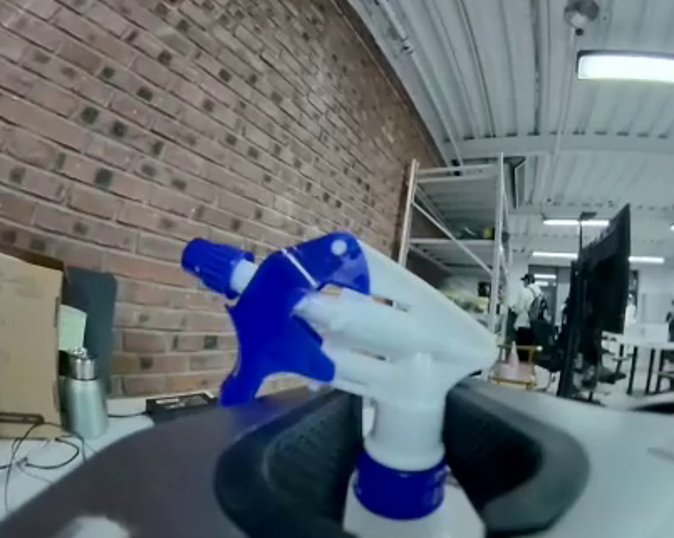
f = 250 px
Input: Compute the depth difference, the surface at x=520, y=243 minus the surface at x=606, y=253. I need it in centimeters. Digits only.
Output: 247.8
Input: For the surface at x=309, y=315 and the surface at x=485, y=136, which is farther from the camera?
Output: surface at x=485, y=136
Input: Which is closer to where the photo was taken from, the surface at x=307, y=309 or the surface at x=599, y=150?
Output: surface at x=307, y=309
Input: Depth of the surface at x=316, y=188 from the viewer? I need it in centimeters. Digits only.
Output: 100.8
Input: how far is it the surface at x=316, y=188 to the surface at x=606, y=253
I need it in centimeters. Digits only.
Output: 165.2
